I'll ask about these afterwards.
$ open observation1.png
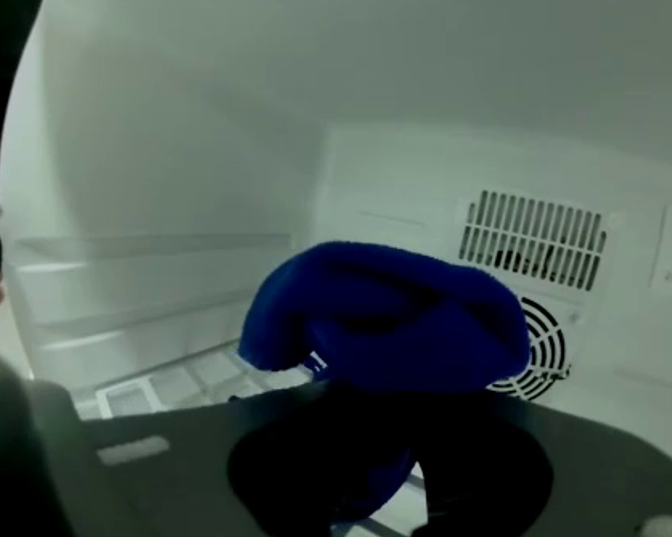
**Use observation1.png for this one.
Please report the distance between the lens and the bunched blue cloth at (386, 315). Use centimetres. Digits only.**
7.9

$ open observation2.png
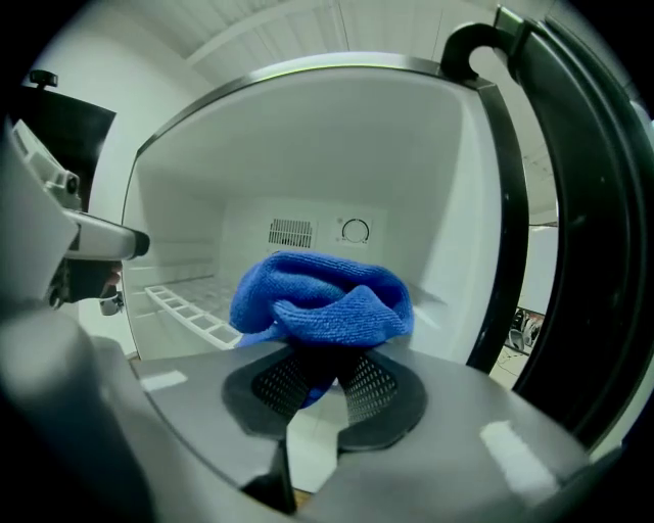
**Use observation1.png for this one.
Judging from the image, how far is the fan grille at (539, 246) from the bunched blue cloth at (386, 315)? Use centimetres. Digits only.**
10.8

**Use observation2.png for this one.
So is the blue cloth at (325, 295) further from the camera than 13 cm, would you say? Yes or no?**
No

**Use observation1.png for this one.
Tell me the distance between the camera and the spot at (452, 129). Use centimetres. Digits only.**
12.9

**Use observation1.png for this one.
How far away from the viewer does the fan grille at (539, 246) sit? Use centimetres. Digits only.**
10.8

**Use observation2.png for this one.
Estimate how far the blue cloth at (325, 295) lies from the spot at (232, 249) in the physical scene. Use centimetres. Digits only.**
31.6

